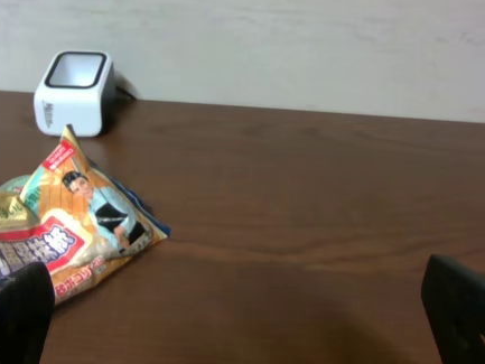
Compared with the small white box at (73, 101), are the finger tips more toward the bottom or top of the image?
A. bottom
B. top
A

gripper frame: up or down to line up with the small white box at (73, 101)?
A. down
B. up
A

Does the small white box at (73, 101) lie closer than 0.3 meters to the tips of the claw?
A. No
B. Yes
A

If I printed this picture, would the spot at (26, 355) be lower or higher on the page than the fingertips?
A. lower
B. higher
A

